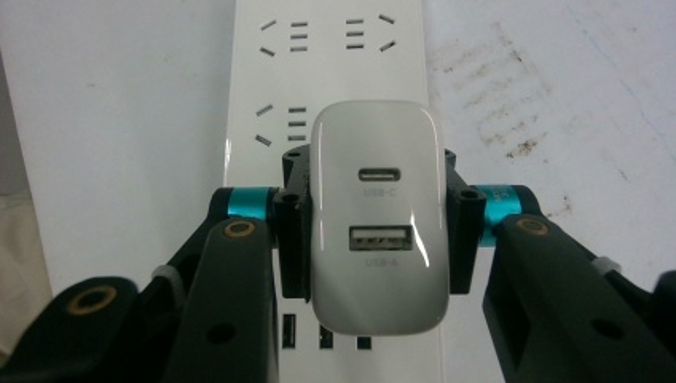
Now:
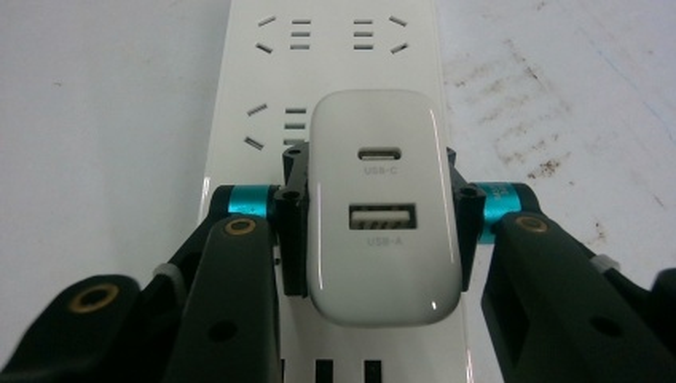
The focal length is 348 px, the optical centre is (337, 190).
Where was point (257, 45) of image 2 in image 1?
[261, 49]
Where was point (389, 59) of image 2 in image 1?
[379, 58]
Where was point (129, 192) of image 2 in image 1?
[162, 180]
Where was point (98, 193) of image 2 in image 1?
[136, 182]
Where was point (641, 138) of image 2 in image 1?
[615, 116]
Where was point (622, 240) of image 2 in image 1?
[586, 210]
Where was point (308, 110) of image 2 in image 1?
[308, 112]
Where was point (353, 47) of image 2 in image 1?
[345, 46]
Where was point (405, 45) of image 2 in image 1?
[393, 42]
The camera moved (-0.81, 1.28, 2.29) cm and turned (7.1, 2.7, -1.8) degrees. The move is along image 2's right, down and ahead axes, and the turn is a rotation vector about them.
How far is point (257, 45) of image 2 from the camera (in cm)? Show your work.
In image 1: (261, 49)
Lens distortion: small
With the camera's turn undone = (261, 49) rotated by (-7.1, -2.7, 1.8) degrees = (251, 93)
Parallax in y = 93 − 45 = 48 px
Pixels from centre = 93 − 190 = -97 px
Depth = (focal length × move down − pixels from centre × move ahead) ÷ parallax = (348 × 1.28 − (-97) × 2.29) ÷ 48 = (445.44 − (-222.13)) ÷ 48 = 667.57 ÷ 48 = 13.9 cm
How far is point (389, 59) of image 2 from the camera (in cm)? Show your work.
In image 1: (379, 58)
Lens distortion: small
With the camera's turn undone = (379, 58) rotated by (-7.1, -2.7, 1.8) degrees = (364, 107)
Parallax in y = 107 − 59 = 48 px
Pixels from centre = 107 − 190 = -83 px
Depth = (focal length × move down − pixels from centre × move ahead) ÷ parallax = (348 × 1.28 − (-83) × 2.29) ÷ 48 = (445.44 − (-190.07)) ÷ 48 = 635.51 ÷ 48 = 13.2 cm
